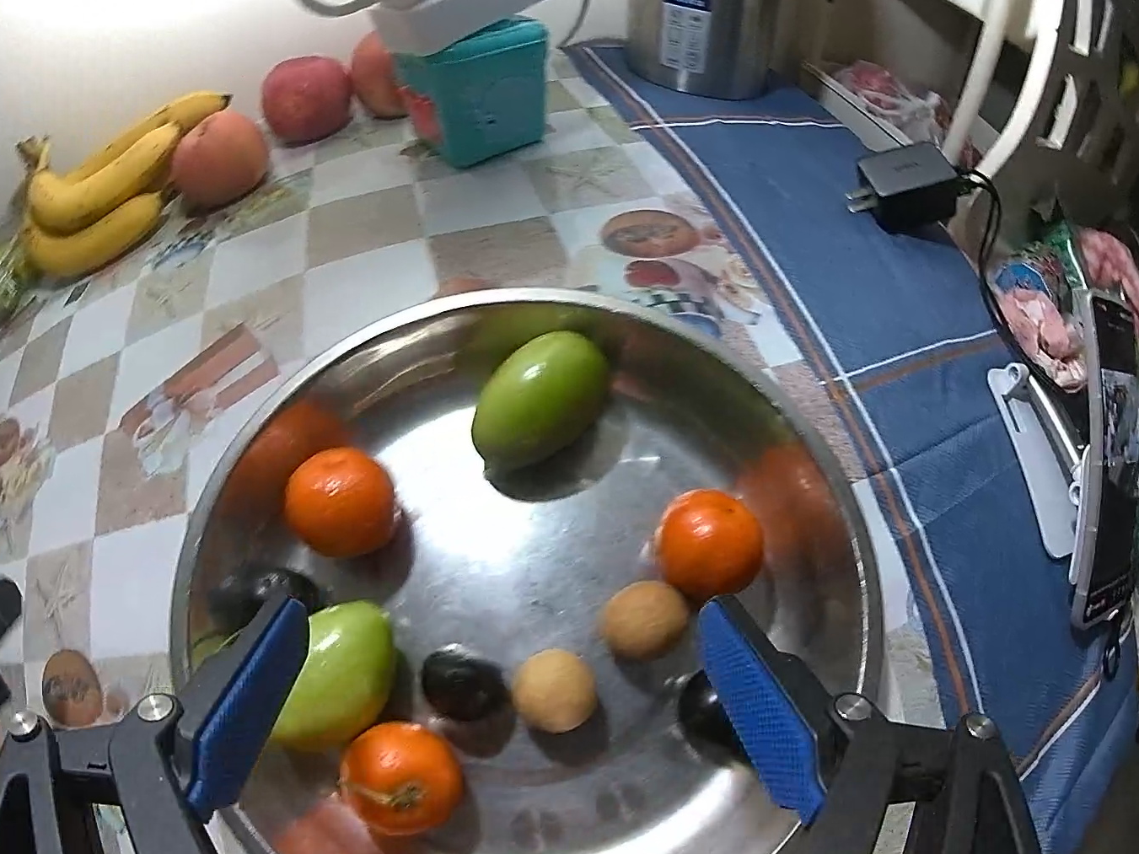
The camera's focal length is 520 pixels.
Operator: What's the green fruit at (545, 394)'s width? [m] Leave out the unit.
Robot: 0.037
Operator: Roughly how long would you say the green fruit at (545, 394) is? [m] Leave out the unit.
Robot: 0.055
Operator: How long would a straight line from the fruit tray at (616, 835) to the orange at (400, 778) be? [m] Leave out the unit.
Robot: 0.076
